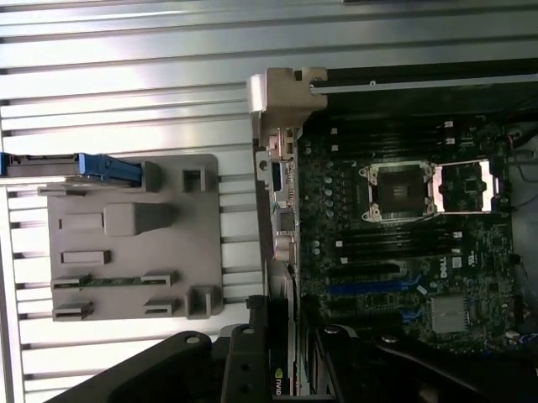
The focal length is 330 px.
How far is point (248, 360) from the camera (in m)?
0.089
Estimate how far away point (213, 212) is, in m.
0.425
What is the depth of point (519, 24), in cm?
43.3
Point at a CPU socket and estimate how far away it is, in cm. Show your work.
Location: (400, 186)
Opposite edges: (368, 193), (432, 190)
Size in the image = sqrt((432 - 368)^2 + (193 - 190)^2) = 64 px
Actual size: about 8.0 cm
Depth = focal length * actual size / size in the image = 330 * 8.0 / 64 = 41.2 cm
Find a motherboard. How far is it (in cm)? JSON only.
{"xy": [406, 224], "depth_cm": 41.4}
